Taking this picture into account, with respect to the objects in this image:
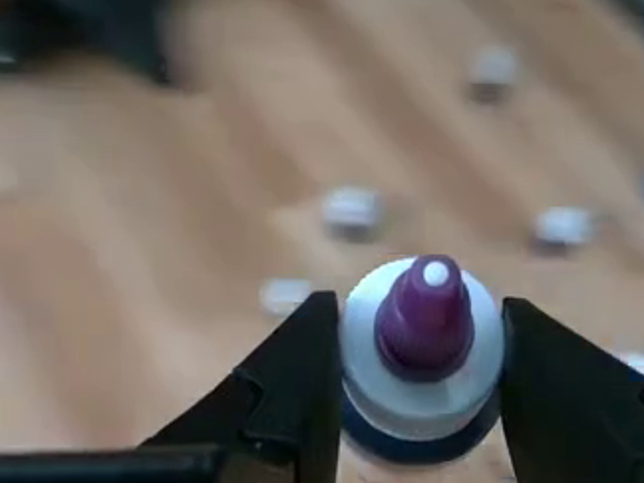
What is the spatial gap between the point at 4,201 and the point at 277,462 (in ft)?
1.298

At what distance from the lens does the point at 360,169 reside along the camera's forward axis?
0.417 m

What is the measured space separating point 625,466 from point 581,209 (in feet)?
1.240

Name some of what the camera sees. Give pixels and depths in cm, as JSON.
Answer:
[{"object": "cap", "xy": [426, 326], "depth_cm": 8.6}]

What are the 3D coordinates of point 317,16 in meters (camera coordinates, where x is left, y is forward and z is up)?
(0.003, 0.472, 0.166)

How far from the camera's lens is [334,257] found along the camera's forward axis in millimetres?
393

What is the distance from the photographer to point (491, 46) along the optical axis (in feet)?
1.520

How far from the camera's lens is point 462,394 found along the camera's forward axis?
91 mm

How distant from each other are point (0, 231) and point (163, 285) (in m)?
0.104

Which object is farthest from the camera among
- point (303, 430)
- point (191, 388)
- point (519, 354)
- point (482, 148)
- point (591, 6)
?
point (591, 6)

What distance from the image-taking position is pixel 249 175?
0.415 meters

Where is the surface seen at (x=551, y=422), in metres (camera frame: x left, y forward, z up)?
(-0.029, 0.078, -0.023)

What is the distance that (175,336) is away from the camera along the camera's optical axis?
14.62 inches

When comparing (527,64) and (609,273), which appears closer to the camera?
(609,273)

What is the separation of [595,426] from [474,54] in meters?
0.431

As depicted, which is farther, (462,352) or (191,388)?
(191,388)

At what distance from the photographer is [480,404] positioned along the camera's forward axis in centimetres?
9.2

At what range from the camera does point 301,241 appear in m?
0.396
